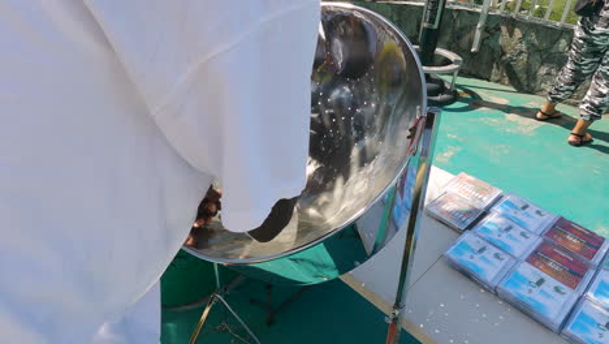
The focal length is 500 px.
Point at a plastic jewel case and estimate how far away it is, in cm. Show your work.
Pixel: (545, 284)
Edges: (508, 301), (588, 266)
Apparent size = √((588 - 508)² + (301 - 266)²) = 87 px
Real size ≈ 14.5 cm
Distance = focal length × real size / apparent size = 500 × 14.5 / 87 = 83.3 cm
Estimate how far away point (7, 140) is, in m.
0.34
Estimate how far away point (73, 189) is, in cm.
36.7
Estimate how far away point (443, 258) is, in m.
0.91
